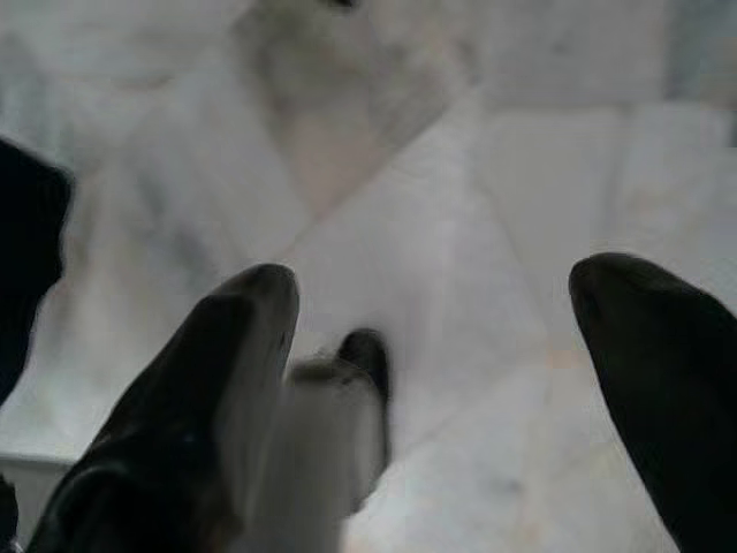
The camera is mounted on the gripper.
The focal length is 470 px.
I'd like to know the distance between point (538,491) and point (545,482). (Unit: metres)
0.015 m or so.
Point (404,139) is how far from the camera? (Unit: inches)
It's about 23.4 in away.
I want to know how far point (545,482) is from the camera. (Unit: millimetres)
About 585 mm from the camera.
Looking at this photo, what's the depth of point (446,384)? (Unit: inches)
Estimated at 23.4 in.
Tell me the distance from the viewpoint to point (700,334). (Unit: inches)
It's roughly 2.6 in from the lens.
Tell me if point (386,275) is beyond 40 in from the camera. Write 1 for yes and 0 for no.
0
